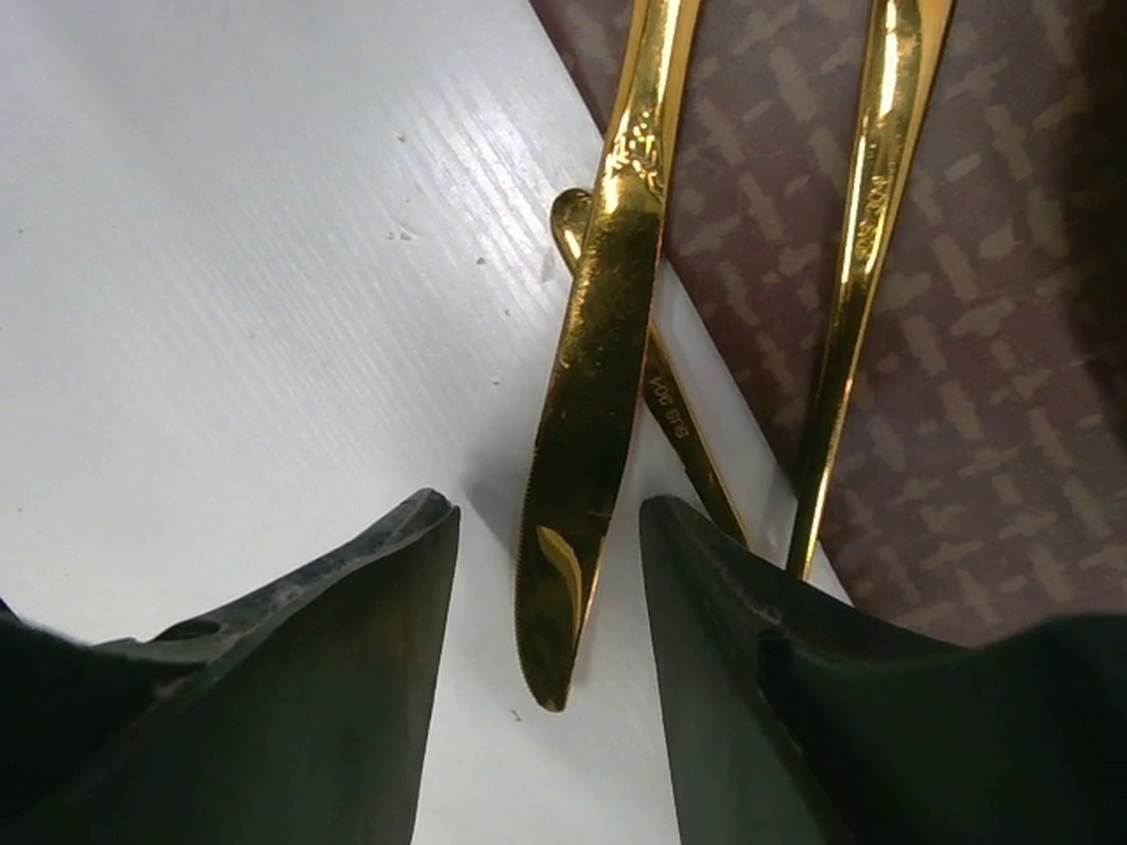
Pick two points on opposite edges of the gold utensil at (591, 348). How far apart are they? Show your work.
Physical size ≈ 1.6 cm
Edges: (560, 342), (643, 359)
Size in pixels = √((643 - 560)² + (359 - 342)²) = 85 px
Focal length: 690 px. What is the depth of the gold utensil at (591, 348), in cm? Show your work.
Distance from the camera = focal length · physical size / size in pixels = 690 · 1.6 / 85 = 13.0 cm
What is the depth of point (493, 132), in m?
0.131
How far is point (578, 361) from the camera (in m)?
0.134
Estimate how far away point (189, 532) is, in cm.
19.1
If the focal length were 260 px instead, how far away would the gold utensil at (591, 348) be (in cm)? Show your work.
Distance from the camera = focal length · physical size / size in pixels = 260 · 1.6 / 85 = 4.9 cm
